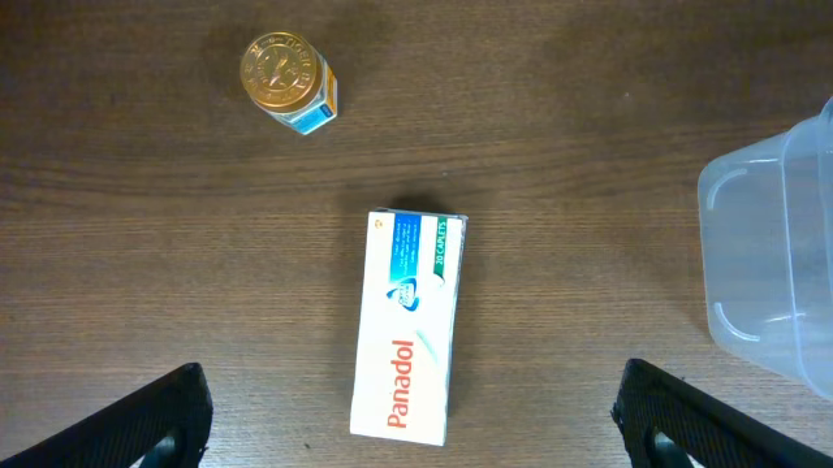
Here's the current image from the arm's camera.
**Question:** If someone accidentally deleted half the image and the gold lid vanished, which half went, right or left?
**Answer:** left

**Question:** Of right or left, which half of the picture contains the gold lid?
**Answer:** left

